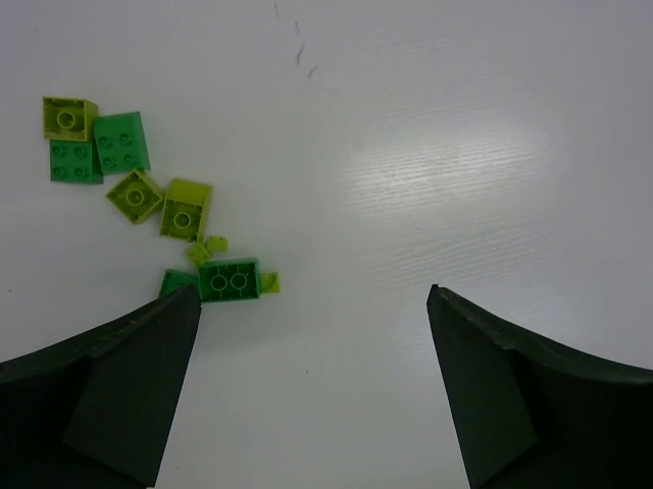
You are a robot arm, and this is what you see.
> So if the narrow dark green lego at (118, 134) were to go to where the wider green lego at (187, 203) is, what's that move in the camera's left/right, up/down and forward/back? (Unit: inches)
Right 2.0 in / down 2.0 in / forward 0.4 in
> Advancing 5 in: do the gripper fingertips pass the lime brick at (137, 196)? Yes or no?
No
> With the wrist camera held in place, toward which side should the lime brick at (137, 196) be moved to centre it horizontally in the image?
Right
